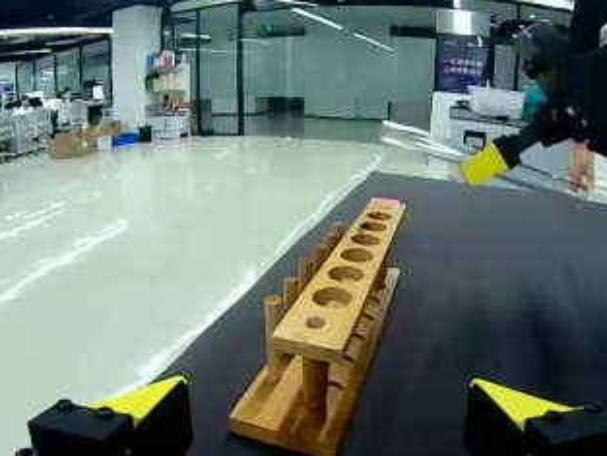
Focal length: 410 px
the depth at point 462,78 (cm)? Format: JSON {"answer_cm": 475.3}
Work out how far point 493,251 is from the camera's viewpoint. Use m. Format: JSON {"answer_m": 0.514}
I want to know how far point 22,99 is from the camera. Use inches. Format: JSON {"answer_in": 223.4}
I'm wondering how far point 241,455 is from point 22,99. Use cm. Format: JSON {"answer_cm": 773.5}
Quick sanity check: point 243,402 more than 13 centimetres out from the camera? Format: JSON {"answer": true}
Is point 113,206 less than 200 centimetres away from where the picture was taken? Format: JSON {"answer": false}
